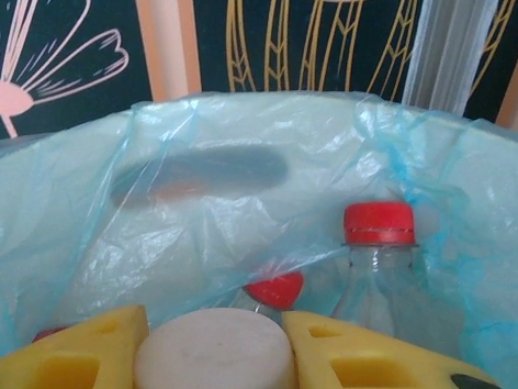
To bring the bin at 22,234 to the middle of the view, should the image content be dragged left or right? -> right
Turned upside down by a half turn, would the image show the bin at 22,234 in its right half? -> yes
